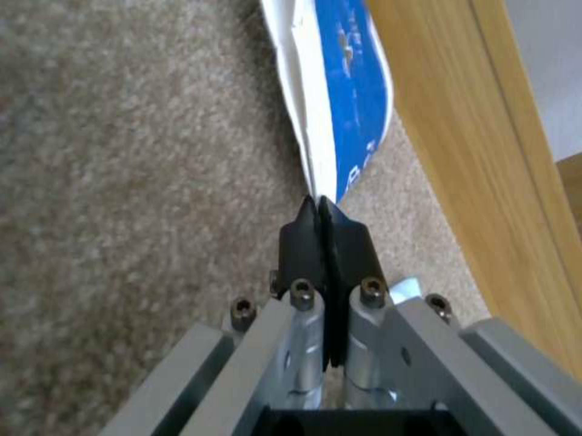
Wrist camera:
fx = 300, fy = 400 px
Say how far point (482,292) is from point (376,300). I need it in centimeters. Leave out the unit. 31.0
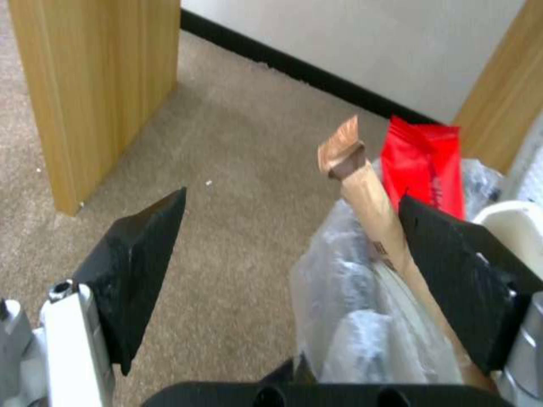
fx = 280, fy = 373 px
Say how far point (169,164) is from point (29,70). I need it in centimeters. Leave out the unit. 24.3
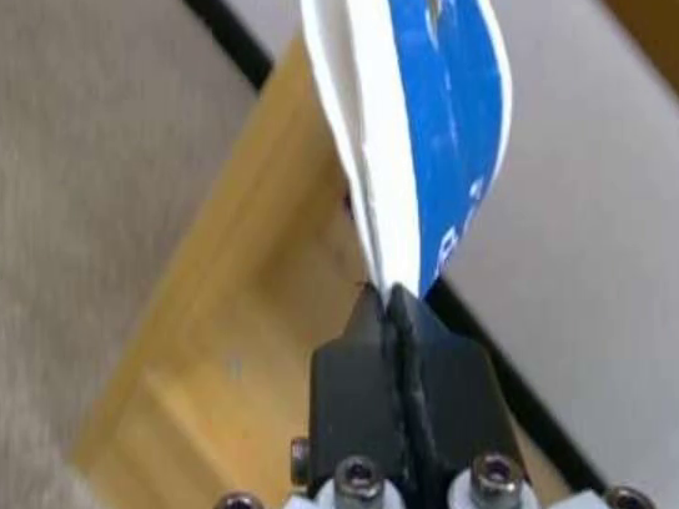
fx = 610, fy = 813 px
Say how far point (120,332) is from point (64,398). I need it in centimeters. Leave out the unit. 9.3
